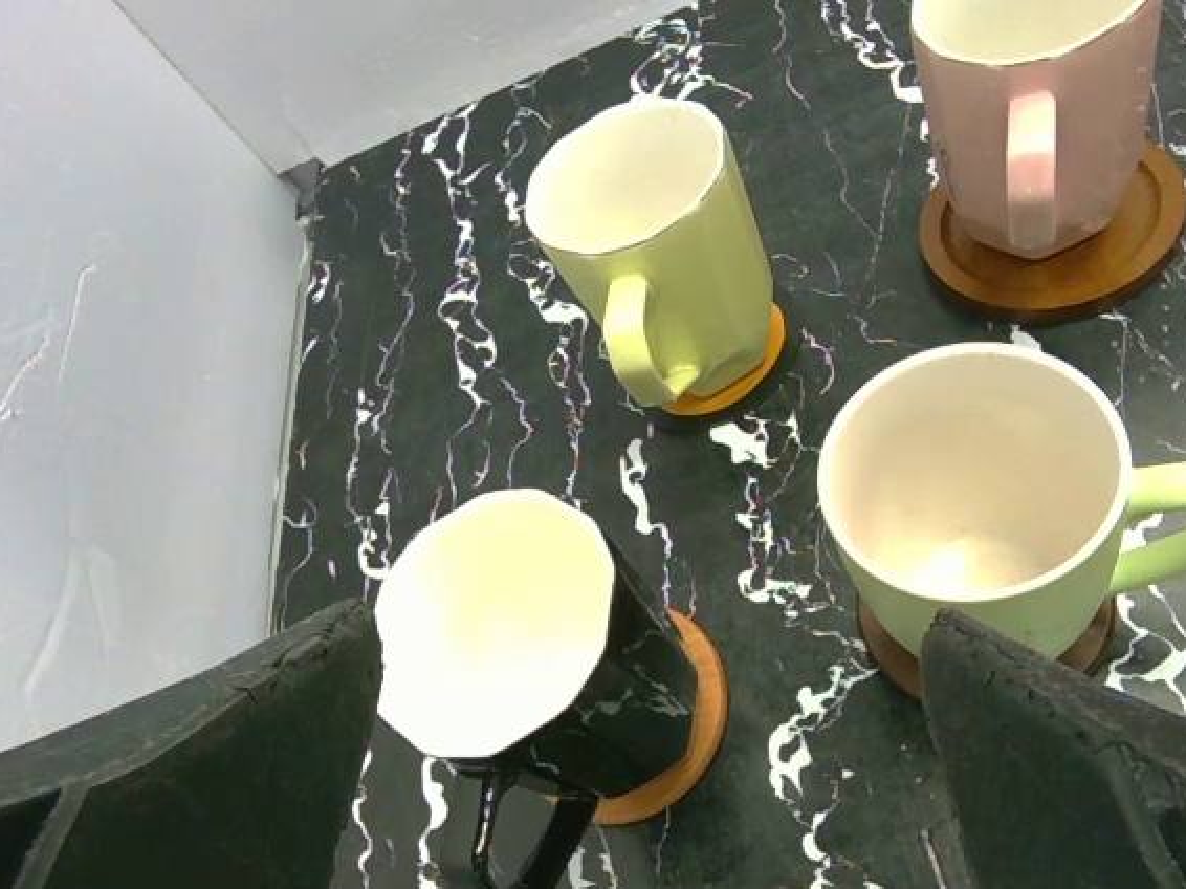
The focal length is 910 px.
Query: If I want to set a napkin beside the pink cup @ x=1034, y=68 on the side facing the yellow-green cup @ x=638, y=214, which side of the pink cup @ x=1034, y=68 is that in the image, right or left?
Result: Left
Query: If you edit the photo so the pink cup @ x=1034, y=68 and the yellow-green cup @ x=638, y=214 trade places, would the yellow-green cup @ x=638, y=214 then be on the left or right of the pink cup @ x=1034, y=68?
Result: Right
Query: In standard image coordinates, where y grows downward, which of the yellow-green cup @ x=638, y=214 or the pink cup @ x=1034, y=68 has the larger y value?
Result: The yellow-green cup
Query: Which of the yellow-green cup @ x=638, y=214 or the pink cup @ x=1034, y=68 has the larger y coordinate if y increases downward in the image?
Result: The yellow-green cup
